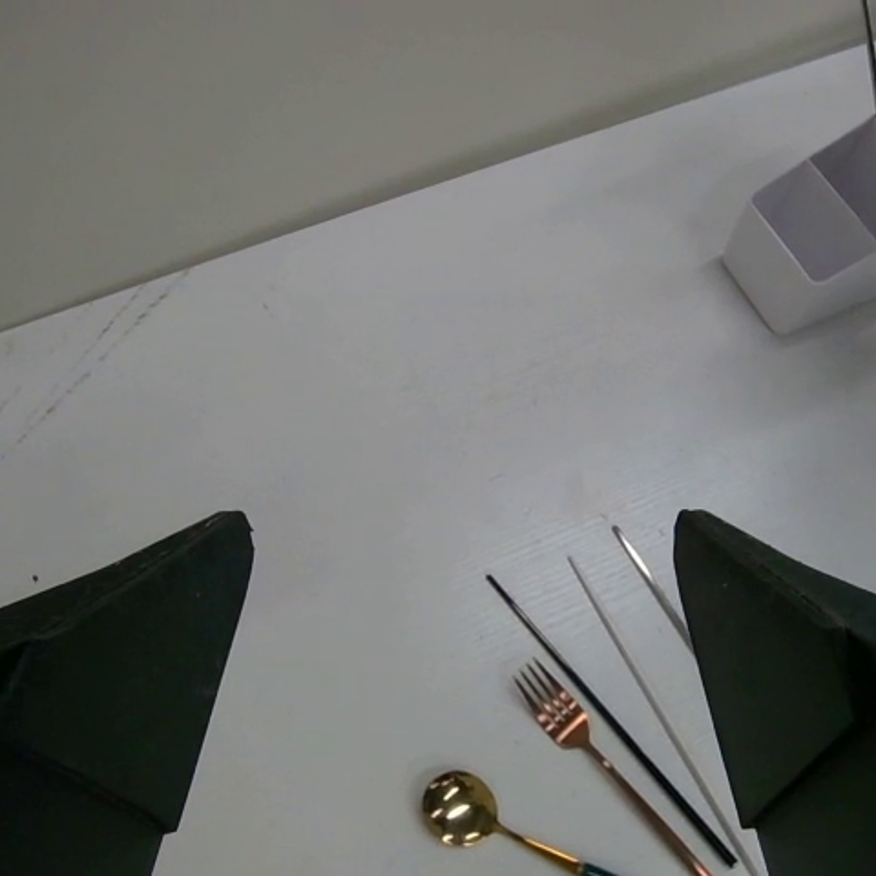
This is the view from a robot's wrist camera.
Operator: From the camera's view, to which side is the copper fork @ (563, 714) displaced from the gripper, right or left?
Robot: right
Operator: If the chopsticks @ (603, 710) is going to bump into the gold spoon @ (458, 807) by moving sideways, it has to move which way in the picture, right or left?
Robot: left
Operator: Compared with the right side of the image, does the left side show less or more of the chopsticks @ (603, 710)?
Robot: less
